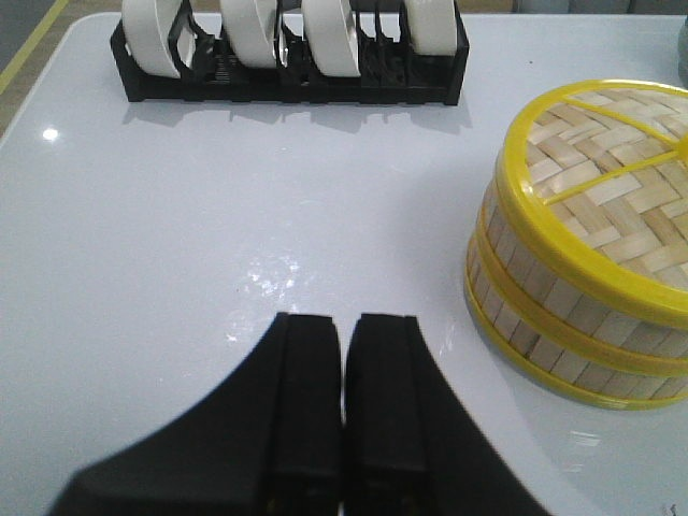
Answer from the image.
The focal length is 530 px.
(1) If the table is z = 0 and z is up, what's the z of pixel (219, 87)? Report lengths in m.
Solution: Its height is 0.018 m.
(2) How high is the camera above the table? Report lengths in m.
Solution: It's 0.385 m up.
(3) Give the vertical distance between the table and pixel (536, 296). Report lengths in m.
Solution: Its height is 0.084 m.
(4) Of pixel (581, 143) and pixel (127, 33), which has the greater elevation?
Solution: Pixel (581, 143) is higher.
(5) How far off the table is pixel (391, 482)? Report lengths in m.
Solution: Its height is 0.307 m.
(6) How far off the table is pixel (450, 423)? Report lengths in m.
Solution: It's 0.304 m up.
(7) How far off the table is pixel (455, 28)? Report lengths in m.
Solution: It's 0.090 m up.
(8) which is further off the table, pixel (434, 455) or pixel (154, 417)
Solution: It's pixel (434, 455).
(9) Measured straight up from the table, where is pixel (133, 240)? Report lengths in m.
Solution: It's 0.000 m up.
